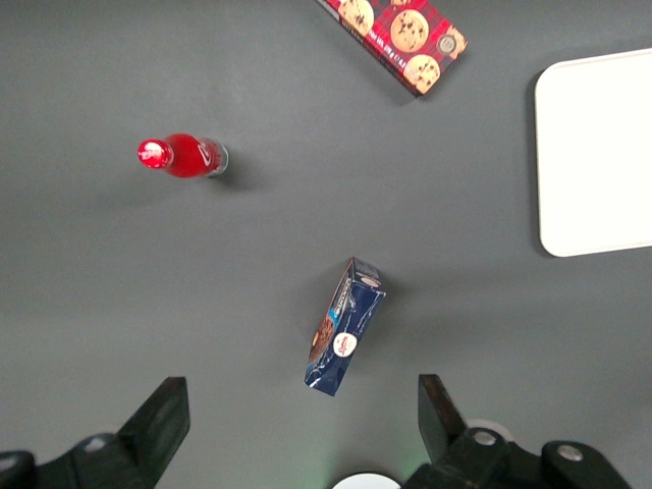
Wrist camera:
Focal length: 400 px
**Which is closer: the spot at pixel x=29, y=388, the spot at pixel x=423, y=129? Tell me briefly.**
the spot at pixel x=423, y=129

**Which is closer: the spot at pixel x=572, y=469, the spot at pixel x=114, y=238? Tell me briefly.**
the spot at pixel x=572, y=469

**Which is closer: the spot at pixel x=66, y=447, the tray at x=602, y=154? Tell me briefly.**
the tray at x=602, y=154

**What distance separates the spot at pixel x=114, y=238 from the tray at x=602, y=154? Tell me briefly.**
They're about 716 mm apart.

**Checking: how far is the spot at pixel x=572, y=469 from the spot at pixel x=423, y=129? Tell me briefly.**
520 mm or so.

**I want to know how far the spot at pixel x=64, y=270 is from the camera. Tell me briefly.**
604 mm or so.

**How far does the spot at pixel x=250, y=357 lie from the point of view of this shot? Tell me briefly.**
The camera is 640 mm from the spot at pixel x=250, y=357.

